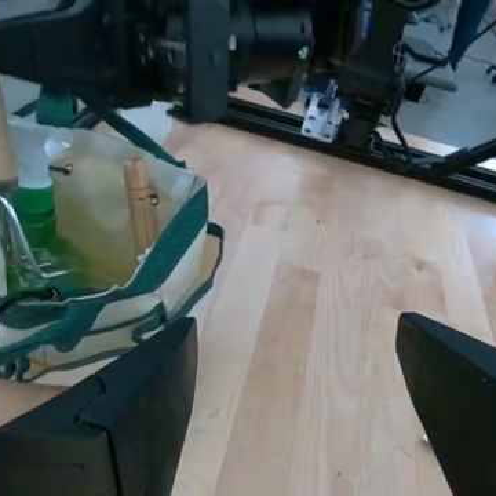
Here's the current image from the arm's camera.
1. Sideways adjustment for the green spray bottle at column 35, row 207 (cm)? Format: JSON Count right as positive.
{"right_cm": -15.1}
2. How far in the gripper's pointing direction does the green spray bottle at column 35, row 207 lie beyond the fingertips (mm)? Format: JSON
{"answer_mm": 181}
